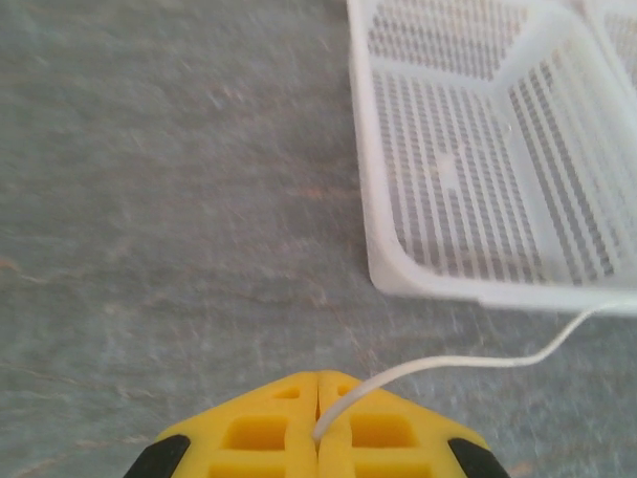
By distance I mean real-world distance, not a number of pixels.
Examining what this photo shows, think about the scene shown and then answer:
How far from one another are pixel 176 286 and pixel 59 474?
12.8 centimetres

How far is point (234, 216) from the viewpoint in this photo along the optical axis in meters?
0.337

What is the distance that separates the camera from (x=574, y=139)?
40.6 centimetres

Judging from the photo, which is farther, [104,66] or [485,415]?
[104,66]

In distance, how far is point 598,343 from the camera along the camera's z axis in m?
0.376

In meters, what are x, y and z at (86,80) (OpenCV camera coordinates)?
(-0.206, -0.141, 0.361)

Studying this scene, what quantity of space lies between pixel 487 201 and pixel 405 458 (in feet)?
1.288

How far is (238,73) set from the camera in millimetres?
412

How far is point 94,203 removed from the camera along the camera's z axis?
31.0 cm

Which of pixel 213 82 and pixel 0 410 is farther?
pixel 213 82

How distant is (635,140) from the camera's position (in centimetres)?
35.6

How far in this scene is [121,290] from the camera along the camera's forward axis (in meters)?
0.286

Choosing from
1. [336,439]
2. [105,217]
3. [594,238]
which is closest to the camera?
[336,439]

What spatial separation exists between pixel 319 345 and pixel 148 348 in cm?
11.9

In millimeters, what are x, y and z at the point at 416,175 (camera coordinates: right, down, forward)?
(95, -62, 402)

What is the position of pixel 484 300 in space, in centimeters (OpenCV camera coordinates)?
(9.5, 3.5, 23.7)

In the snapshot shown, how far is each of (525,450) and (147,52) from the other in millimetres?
476

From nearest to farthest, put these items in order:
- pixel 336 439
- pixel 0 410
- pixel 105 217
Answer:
pixel 336 439 → pixel 0 410 → pixel 105 217

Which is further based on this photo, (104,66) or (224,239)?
(104,66)

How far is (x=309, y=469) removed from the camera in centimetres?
5.8

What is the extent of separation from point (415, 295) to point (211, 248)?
0.163 meters

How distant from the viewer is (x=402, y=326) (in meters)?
0.332

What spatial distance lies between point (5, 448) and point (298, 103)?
353mm
